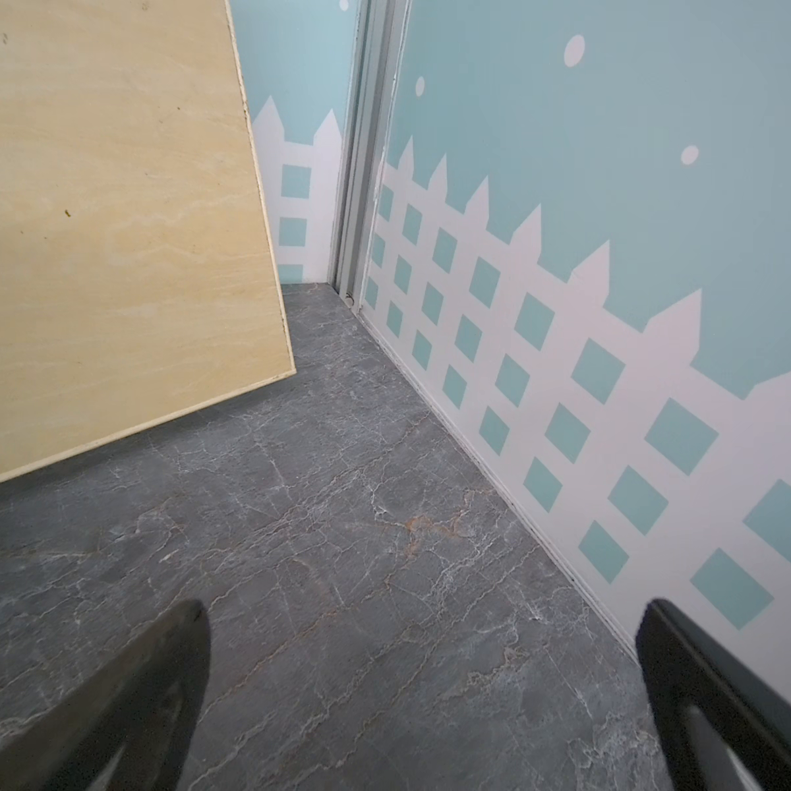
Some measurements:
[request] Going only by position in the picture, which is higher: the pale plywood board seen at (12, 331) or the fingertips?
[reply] The pale plywood board seen at (12, 331).
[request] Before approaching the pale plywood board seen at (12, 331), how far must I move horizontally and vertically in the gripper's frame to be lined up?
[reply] Left by 17.2 cm, up by 2.5 cm.
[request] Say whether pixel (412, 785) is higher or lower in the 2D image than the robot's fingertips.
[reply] Lower.
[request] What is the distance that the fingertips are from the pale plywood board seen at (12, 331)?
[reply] 20.4 cm.
